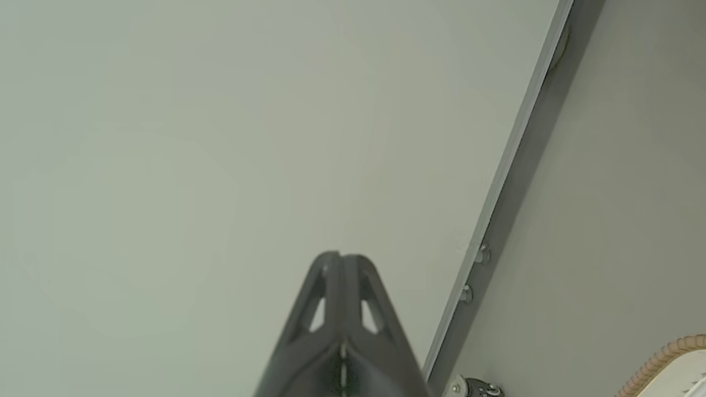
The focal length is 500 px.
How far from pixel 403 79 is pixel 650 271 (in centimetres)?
38.5

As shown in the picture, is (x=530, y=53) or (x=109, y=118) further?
(x=530, y=53)

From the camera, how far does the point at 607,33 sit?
2.328ft

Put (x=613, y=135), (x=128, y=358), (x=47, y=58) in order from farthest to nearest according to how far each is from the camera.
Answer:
(x=128, y=358) > (x=613, y=135) > (x=47, y=58)

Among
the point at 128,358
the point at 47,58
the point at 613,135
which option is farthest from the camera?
the point at 128,358

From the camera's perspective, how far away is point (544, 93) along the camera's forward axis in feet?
2.71

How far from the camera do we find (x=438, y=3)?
25.99 inches

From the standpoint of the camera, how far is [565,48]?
78.9 centimetres

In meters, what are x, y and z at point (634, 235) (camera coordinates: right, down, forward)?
(0.342, 0.046, 0.624)

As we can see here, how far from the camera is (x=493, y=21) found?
68.4 cm

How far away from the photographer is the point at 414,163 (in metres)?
0.76

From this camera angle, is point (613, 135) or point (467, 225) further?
point (467, 225)

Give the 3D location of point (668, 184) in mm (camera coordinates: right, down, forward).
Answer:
(357, -15, 583)

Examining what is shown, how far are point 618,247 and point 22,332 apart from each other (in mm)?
893

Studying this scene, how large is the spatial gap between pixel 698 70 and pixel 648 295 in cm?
25.6

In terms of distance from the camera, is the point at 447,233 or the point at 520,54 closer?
the point at 520,54

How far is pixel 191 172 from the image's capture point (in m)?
0.70

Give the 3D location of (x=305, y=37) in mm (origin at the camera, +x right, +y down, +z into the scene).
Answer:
(-62, -206, 648)

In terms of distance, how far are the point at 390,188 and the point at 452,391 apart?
0.37 m

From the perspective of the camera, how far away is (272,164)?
717mm

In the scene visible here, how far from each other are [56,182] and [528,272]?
719 mm

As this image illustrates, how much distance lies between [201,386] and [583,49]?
0.84 metres

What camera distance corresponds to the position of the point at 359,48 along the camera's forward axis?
2.191 ft
